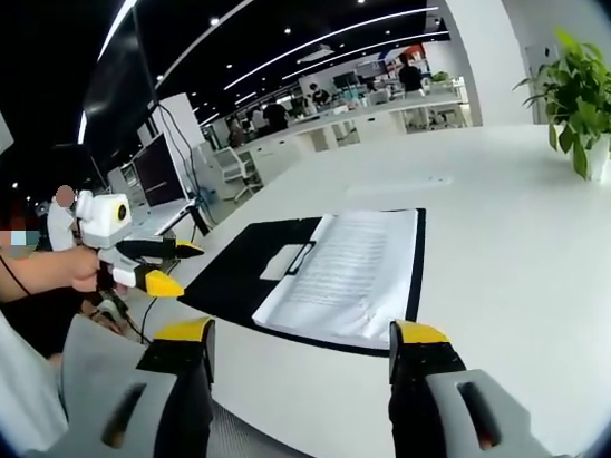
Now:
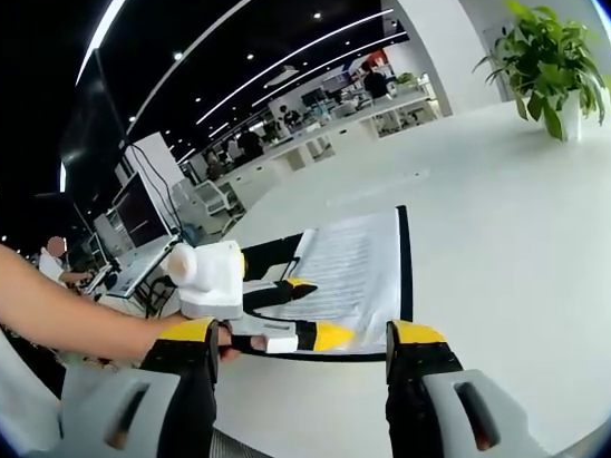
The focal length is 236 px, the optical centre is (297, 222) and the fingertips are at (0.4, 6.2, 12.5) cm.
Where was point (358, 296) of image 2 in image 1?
[366, 289]
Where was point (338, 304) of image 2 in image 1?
[346, 293]
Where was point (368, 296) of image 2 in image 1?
[376, 291]
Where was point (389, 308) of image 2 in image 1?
[395, 304]
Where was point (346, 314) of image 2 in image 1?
[352, 304]
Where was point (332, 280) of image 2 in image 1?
[344, 268]
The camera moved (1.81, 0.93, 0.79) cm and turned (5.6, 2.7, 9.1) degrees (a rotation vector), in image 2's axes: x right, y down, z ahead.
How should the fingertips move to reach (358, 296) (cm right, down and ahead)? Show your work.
In image 1: (366, 289)
Lens distortion: too large to triangulate
Depth ≈ 28.6 cm
Right of the camera ≈ 7.9 cm
Down from the camera ≈ 9.6 cm
From the fingertips = (right, down, depth) - fingertips = (7.9, 9.6, 28.6) - (0.4, 6.2, 12.5) = (7.5, 3.4, 16.1) cm
Between the fingers? no
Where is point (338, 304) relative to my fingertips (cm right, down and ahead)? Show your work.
In image 1: (346, 293)
Lens distortion: too large to triangulate
Depth ≈ 29.3 cm
Right of the camera ≈ 5.4 cm
Down from the camera ≈ 10.8 cm
From the fingertips = (right, down, depth) - fingertips = (5.4, 10.8, 29.3) - (0.4, 6.2, 12.5) = (5.0, 4.6, 16.8) cm
Between the fingers? no
